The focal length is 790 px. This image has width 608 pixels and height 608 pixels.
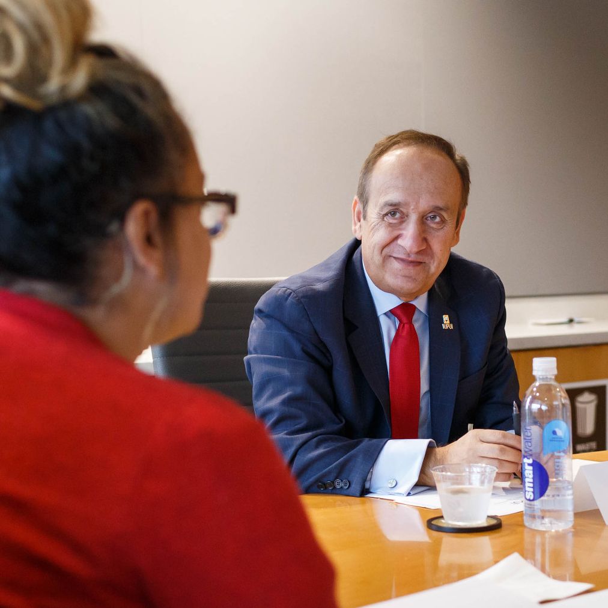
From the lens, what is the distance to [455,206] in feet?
6.19

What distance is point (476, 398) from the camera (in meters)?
1.87

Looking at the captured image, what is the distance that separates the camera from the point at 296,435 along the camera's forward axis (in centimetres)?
153

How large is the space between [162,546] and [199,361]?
57.9 inches

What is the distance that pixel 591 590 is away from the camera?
91 centimetres

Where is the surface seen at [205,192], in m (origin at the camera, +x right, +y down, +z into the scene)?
(-0.09, -0.10, 0.69)

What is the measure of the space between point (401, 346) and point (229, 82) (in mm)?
1983

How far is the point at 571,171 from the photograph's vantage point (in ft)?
14.1

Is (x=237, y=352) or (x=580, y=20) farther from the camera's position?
(x=580, y=20)

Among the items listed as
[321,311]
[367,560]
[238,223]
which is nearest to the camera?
[367,560]

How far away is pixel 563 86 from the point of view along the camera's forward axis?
13.9ft

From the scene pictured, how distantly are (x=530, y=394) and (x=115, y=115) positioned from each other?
86 cm

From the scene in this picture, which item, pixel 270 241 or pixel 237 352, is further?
pixel 270 241

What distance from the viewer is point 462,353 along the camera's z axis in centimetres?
188

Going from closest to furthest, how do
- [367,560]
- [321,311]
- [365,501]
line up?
[367,560] < [365,501] < [321,311]

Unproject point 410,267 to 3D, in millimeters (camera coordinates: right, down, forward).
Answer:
(244, -84, 1811)

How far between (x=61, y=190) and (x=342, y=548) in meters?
0.70

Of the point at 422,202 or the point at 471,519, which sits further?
the point at 422,202

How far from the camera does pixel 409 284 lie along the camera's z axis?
1812mm

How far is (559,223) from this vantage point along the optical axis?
14.0 ft

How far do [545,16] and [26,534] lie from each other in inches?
168

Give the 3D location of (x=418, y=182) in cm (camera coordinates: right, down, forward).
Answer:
(26, -28, 182)

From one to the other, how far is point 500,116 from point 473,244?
2.25 feet
